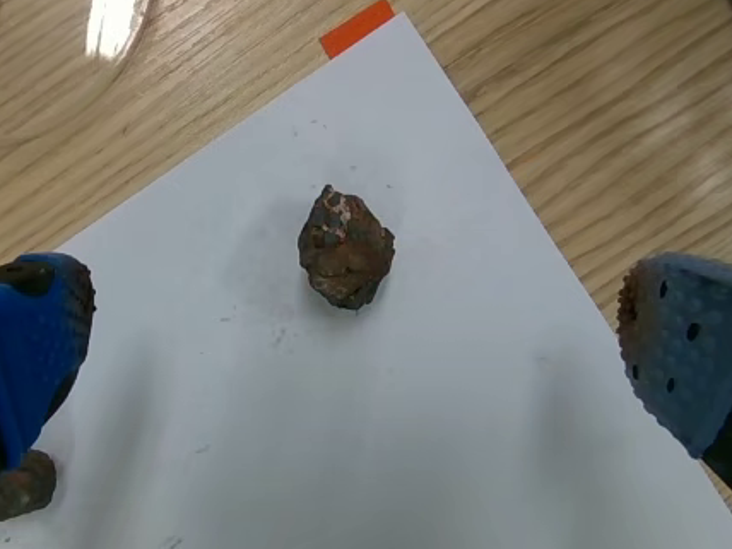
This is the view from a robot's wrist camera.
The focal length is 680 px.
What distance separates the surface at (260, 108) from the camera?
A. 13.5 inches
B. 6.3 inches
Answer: B
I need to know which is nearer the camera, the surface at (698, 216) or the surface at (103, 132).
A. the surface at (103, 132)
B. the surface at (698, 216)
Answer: A
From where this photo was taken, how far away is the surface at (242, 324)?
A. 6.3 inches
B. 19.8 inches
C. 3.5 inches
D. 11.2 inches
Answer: A
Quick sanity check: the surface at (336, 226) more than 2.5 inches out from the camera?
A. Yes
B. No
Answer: A
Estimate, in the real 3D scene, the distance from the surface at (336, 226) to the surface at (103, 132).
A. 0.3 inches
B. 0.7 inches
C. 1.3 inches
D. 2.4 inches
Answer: D
